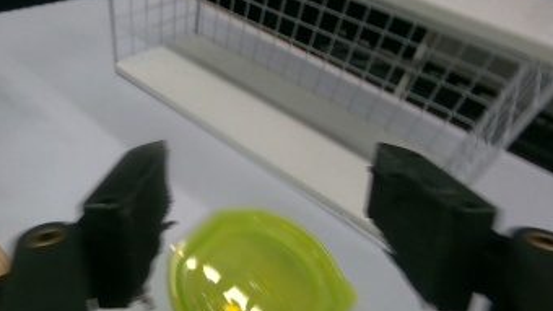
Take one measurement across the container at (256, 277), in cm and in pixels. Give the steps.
Real span: about 10.8 cm
Opposite edges: (168, 277), (343, 277)
Span in pixels = 343 - 168 = 175 px
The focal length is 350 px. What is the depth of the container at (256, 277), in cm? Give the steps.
Distance = focal length * real span / span in pixels = 350 * 10.8 / 175 = 21.6 cm
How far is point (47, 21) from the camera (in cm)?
52.9
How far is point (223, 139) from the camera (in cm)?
38.9
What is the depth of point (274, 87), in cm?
46.7
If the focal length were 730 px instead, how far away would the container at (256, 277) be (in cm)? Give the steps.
Distance = focal length * real span / span in pixels = 730 * 10.8 / 175 = 45.1 cm
